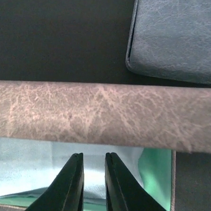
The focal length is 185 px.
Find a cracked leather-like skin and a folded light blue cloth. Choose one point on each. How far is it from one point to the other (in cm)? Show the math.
Cracked leather-like skin: pixel (82, 112), depth ≈ 5.1 cm
Folded light blue cloth: pixel (11, 169), depth ≈ 12.6 cm
Offset across the image ≈ 6.8 cm
Depth offset = 12.6 − 5.1 = 7.5 cm
Distance = √(offset across the image² + depth offset²) = √(6.8² + 7.5²) = 10.1 cm
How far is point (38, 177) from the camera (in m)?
0.127
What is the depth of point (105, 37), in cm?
13.7
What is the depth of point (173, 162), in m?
0.109
